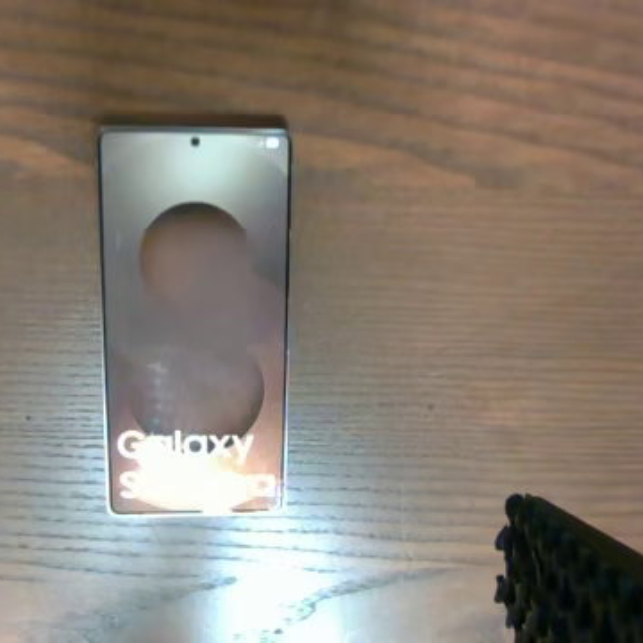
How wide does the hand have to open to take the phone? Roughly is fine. My estimate is 75 millimeters.
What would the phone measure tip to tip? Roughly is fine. It's 163 millimeters long.
